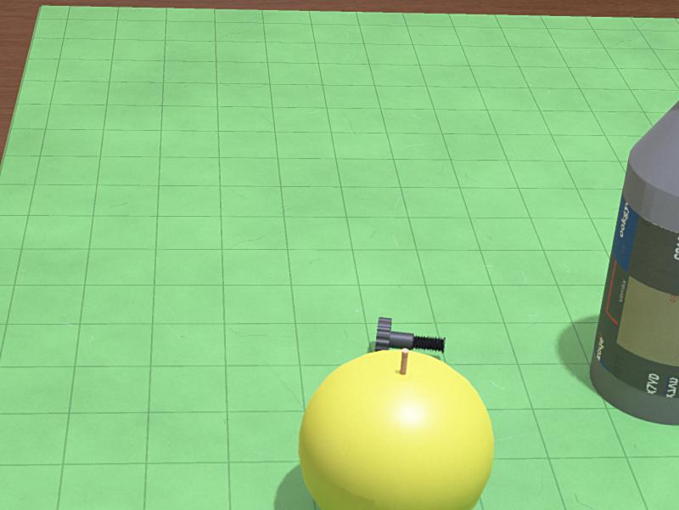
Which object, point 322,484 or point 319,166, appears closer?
point 322,484

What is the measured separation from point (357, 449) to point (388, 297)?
0.191 metres

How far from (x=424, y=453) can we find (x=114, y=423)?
0.155 m

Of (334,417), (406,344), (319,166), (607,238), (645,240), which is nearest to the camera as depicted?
(334,417)

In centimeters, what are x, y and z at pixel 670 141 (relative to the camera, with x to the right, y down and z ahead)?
(13.2, -4.5, 56.3)

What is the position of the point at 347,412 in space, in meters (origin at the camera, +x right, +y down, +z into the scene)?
(0.003, 0.057, 0.508)

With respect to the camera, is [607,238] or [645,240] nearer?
[645,240]

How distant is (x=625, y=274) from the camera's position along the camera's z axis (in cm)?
59.2

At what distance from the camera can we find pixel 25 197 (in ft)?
2.453

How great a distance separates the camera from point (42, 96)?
0.853m

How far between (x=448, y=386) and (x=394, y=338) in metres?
0.119

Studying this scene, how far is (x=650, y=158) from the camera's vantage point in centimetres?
56.9

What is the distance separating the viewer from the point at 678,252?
0.569m

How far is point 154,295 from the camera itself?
0.675 meters

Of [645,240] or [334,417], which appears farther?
[645,240]

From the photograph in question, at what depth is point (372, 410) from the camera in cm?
50.5

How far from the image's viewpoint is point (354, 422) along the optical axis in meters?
0.505

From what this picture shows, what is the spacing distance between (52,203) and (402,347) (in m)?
0.221

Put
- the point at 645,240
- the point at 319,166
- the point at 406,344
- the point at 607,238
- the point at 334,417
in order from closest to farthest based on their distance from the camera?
the point at 334,417
the point at 645,240
the point at 406,344
the point at 607,238
the point at 319,166

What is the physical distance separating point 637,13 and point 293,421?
2.508 meters

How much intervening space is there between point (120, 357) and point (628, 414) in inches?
8.87

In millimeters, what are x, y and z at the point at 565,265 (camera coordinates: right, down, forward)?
(115, 5, 720)

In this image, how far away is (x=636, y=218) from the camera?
0.578 metres
